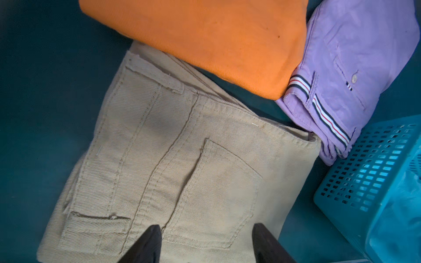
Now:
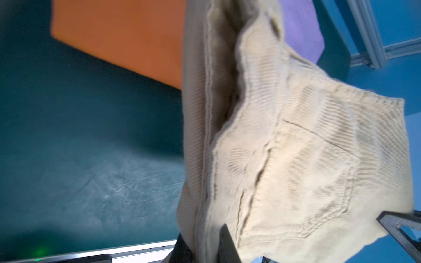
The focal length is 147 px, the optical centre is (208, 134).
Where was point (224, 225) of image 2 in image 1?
moved
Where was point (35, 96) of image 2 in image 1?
[55, 97]
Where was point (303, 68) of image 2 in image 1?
moved
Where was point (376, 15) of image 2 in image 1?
out of view
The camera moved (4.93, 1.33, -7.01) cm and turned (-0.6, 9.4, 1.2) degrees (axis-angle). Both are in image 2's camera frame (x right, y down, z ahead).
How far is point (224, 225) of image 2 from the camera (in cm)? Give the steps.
Same point in image 1: it moved, so can't triangulate
Depth by eye ≈ 7.2 cm
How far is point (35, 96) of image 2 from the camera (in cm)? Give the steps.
Same point in image 1: (55, 97)
Lens distortion: small
Without the rotation = (55, 97) rotated by (0.6, -9.4, -1.2) degrees = (-8, 91)
Disparity in x = -8 - 35 = -43 px
Pixels from centre = -8 - 208 = -216 px
Depth = (focal length * move right - pixels from centre * move ahead) / disparity = (147 * 4.93 - (-216) * (-7.01)) / (-43) = (724.71 - 1514.16) / (-43) = -789.45 / (-43) = 18.4 cm
